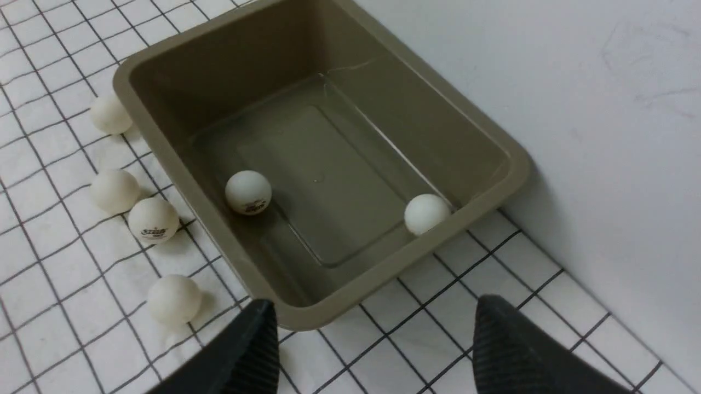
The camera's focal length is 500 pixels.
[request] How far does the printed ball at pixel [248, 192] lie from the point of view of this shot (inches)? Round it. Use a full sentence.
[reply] The estimated depth of the printed ball at pixel [248, 192] from the camera is 17 inches.
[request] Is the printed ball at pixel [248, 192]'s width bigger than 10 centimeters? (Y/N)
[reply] N.
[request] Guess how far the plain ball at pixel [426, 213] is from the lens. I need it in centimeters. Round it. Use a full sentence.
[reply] From the lens, the plain ball at pixel [426, 213] is about 41 centimeters away.
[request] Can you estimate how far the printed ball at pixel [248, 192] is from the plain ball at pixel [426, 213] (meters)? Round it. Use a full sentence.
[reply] The actual distance between the plain ball at pixel [426, 213] and the printed ball at pixel [248, 192] is close to 0.15 meters.
